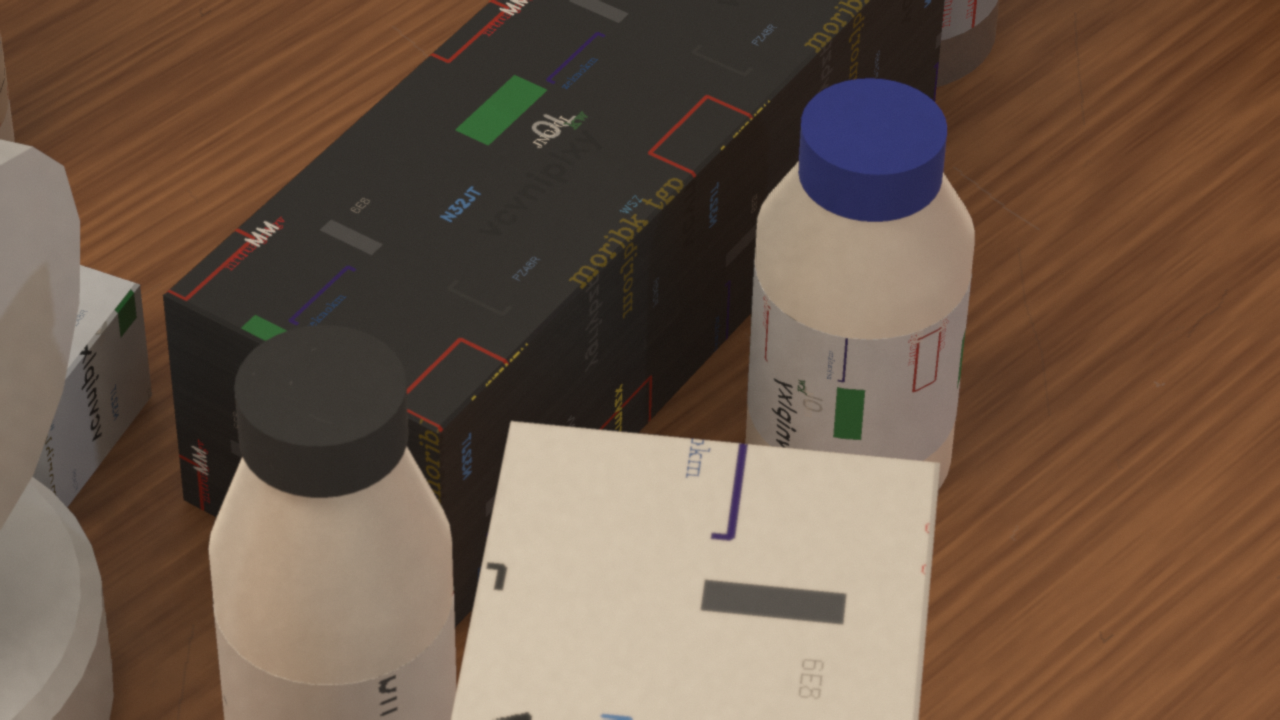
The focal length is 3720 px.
the spot at 333,426 vs the box seen at 534,225 nearer: the spot at 333,426
farther of the bottle seen at 330,542 and the spot at 880,647: the bottle seen at 330,542
the spot at 656,447 vs the spot at 429,616 nearer: the spot at 656,447
camera depth of the spot at 796,665: 20.8 inches
the spot at 1137,544 distance from viewpoint: 31.9 inches
depth to the spot at 674,253: 31.8 inches
